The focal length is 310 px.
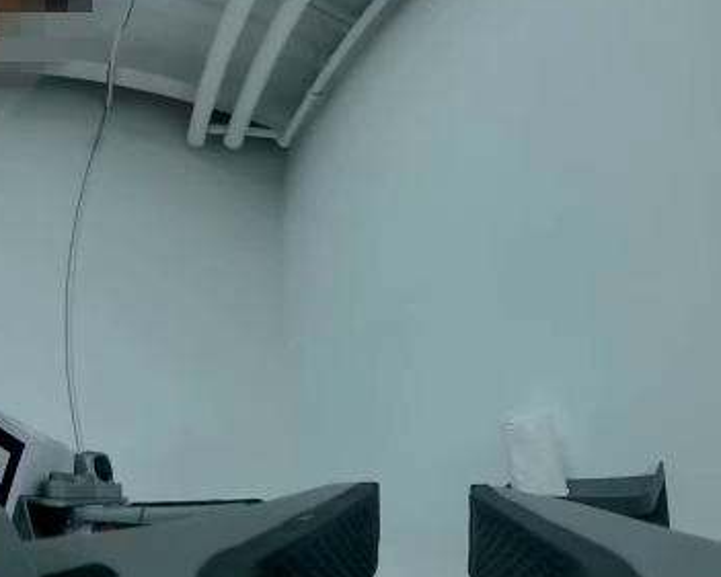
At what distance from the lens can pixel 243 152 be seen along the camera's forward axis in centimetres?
163.7

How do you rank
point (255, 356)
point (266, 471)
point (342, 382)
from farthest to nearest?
point (255, 356), point (266, 471), point (342, 382)

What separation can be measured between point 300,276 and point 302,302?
112mm

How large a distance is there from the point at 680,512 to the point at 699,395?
0.461ft

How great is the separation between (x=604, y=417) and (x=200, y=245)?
1451 millimetres

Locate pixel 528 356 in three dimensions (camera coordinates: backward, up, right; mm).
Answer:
(-389, -94, 237)

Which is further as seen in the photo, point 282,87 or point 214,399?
point 282,87

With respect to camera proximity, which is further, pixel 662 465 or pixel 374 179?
pixel 374 179

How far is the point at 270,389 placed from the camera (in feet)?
3.877

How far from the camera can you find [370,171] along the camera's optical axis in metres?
0.876

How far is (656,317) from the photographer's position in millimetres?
252

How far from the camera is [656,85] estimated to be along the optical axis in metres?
0.270

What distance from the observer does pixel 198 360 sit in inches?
43.44

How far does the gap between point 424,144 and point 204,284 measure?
99.4 centimetres

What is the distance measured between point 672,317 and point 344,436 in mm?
777

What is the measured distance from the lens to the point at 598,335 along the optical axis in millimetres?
308

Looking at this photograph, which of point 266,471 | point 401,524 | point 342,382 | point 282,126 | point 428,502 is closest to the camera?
point 428,502

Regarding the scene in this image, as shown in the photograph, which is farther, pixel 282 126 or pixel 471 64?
pixel 282 126

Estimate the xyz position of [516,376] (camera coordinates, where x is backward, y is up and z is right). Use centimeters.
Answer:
(-40.0, -12.7, 22.5)

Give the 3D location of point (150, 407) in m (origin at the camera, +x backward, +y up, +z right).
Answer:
(-0.953, -0.376, -0.731)

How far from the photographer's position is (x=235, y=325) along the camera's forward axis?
123.0 centimetres

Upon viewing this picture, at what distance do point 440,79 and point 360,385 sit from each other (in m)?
0.776

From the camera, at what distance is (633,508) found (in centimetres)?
16.6
